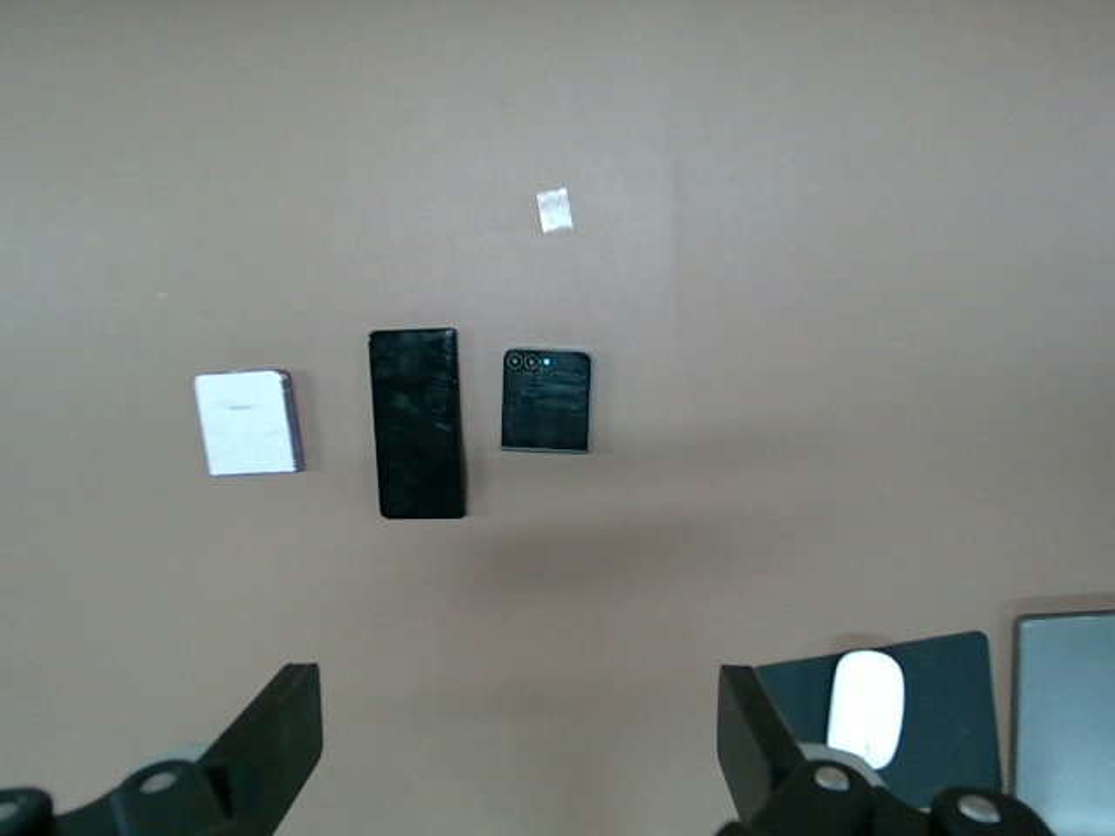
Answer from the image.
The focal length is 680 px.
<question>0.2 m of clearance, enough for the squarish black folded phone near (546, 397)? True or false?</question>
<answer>true</answer>
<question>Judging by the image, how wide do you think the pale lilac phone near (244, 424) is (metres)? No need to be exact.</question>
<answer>0.08</answer>
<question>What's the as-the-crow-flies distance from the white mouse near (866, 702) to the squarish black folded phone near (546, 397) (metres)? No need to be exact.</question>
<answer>0.38</answer>
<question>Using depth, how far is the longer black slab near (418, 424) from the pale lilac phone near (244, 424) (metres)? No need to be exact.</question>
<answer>0.14</answer>
